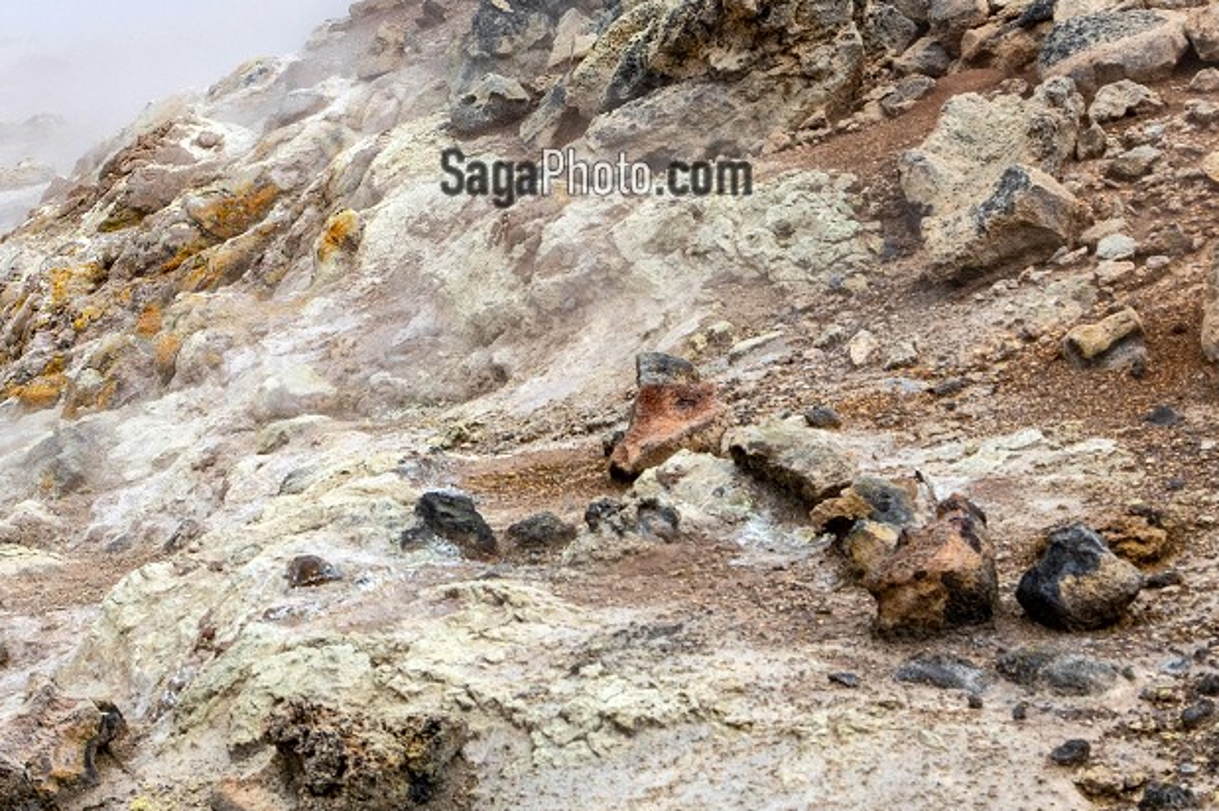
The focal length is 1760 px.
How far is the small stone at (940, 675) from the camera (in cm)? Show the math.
Opposite edges: (897, 667), (986, 684)
Physical size ≈ 32.8 cm
Size in the image = sqrt((986 - 897)^2 + (684 - 667)^2) = 91 px
Depth = focal length * physical size / size in the image = 1760 * 32.8 / 91 = 634.4 cm
